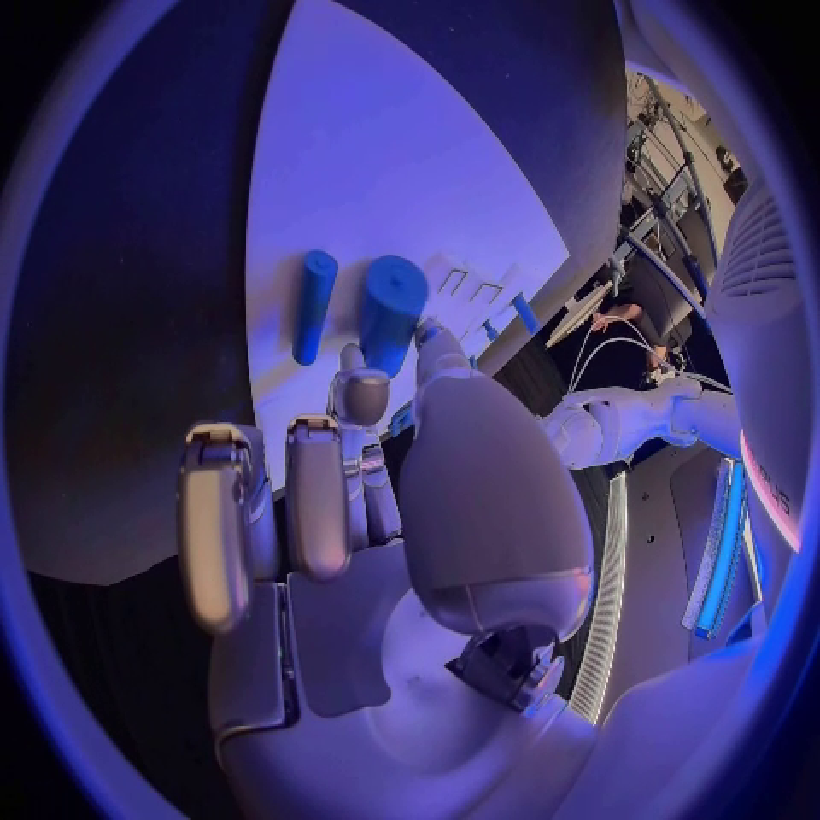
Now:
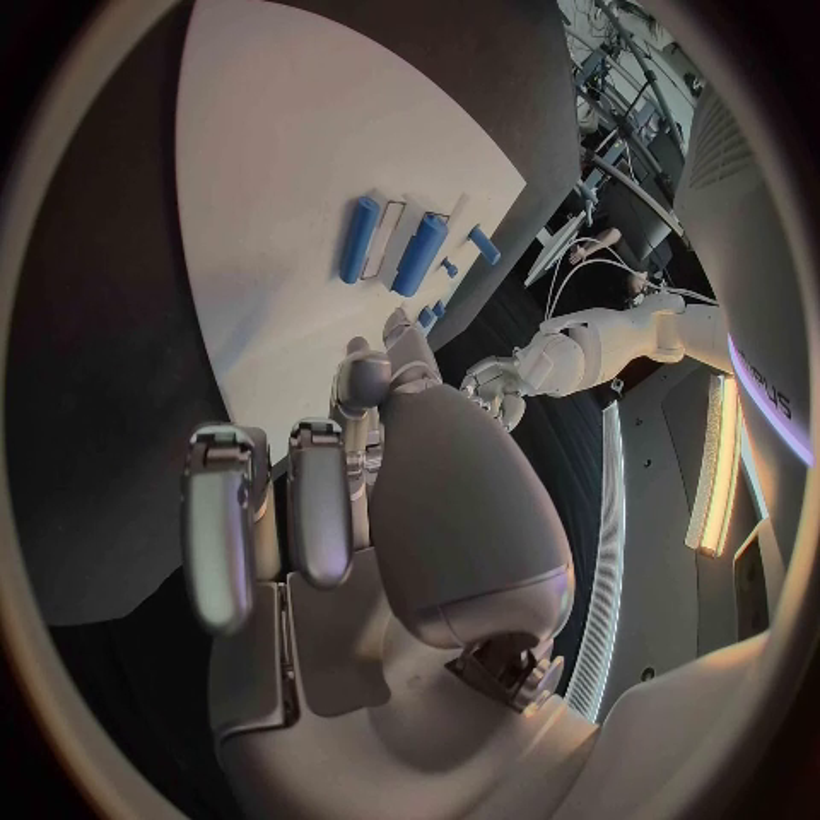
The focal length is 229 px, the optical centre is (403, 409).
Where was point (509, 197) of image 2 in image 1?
[552, 267]
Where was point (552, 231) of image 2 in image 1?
[578, 298]
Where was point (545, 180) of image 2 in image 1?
[585, 255]
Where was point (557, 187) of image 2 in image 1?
[593, 260]
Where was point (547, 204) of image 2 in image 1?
[581, 275]
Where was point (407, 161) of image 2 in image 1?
[474, 230]
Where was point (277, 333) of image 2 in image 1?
[320, 370]
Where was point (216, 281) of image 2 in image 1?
[272, 310]
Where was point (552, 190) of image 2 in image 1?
[588, 263]
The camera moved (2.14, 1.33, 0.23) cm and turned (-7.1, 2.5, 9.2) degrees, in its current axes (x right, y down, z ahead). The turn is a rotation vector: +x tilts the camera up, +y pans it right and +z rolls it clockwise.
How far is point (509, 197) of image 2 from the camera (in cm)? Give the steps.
Match in image 1: (552, 267)
Lens distortion: too large to triangulate
Depth ≈ 23.6 cm
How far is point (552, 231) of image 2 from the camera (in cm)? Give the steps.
Match in image 1: (578, 298)
Lens distortion: too large to triangulate
Depth ≈ 122.3 cm
